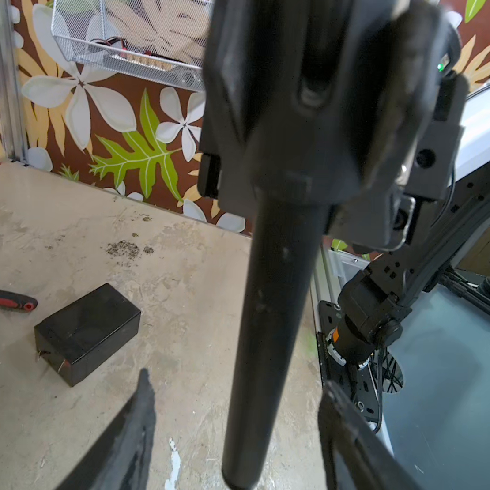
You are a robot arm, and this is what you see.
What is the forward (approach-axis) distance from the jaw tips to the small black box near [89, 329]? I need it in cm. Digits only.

20.8

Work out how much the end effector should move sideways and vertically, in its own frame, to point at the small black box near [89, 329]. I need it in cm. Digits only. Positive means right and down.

(-18.3, 17.1)

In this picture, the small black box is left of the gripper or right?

left

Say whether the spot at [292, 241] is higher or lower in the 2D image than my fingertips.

higher

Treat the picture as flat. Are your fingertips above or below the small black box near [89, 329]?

below

